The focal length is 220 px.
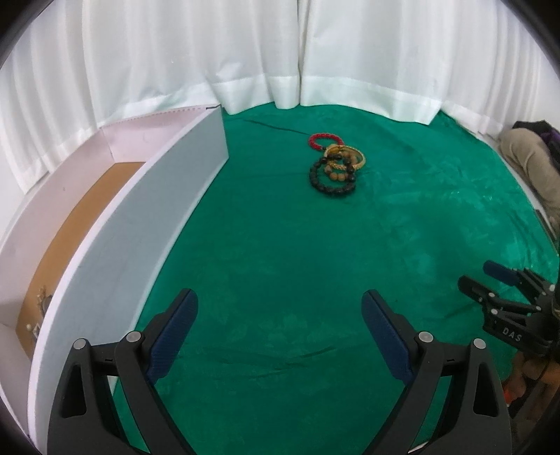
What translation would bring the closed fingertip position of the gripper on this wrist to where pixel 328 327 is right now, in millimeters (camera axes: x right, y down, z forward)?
(44, 47, 42)

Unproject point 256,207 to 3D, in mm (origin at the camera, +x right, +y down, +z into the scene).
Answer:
(-28, -32, 264)

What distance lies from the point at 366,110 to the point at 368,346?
57.5cm

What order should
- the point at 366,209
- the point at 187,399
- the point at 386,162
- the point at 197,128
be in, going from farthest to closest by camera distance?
the point at 386,162
the point at 366,209
the point at 197,128
the point at 187,399

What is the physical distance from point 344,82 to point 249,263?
1.719 feet

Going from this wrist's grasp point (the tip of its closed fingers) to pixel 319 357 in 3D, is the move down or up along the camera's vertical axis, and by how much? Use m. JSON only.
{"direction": "down", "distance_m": 0.068}

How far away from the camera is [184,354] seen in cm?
15.3

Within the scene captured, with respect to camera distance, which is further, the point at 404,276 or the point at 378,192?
the point at 378,192

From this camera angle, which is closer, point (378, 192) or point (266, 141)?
point (378, 192)

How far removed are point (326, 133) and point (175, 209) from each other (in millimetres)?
302

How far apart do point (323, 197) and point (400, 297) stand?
157 mm

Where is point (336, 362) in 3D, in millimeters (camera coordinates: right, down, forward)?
(48, 108, 152)

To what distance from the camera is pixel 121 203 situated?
14.8cm

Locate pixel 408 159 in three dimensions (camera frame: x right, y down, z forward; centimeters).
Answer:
(24.6, -14.1, 33.9)

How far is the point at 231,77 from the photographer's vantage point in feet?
1.317

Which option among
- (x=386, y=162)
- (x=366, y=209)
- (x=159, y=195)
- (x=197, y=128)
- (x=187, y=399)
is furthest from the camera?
(x=386, y=162)

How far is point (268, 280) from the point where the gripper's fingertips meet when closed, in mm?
72

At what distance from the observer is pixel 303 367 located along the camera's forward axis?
0.150 m

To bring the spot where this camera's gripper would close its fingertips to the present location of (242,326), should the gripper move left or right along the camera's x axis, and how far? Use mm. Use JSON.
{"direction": "left", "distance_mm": 31}

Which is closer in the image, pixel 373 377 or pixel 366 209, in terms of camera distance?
pixel 373 377

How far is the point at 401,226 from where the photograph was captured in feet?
0.808

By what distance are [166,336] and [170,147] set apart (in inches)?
7.65

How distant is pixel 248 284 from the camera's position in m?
0.198

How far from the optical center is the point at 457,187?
0.979 ft

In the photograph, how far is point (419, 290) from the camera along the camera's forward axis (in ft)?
0.624

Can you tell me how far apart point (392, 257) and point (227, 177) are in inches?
9.71

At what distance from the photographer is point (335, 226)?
246 mm
